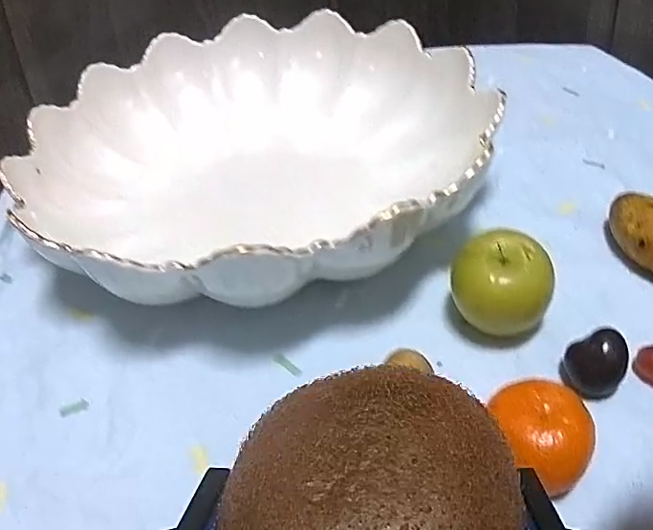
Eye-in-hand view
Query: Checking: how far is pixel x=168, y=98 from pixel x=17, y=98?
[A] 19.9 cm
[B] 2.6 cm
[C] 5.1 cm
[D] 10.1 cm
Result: A
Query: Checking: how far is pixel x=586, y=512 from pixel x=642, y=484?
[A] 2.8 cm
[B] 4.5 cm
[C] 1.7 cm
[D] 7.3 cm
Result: A
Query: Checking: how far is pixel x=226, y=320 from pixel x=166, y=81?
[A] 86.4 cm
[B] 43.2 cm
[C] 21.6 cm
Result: C
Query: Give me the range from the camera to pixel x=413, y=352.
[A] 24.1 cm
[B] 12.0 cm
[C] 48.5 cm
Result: A
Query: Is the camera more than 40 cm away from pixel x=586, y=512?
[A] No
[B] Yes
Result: A
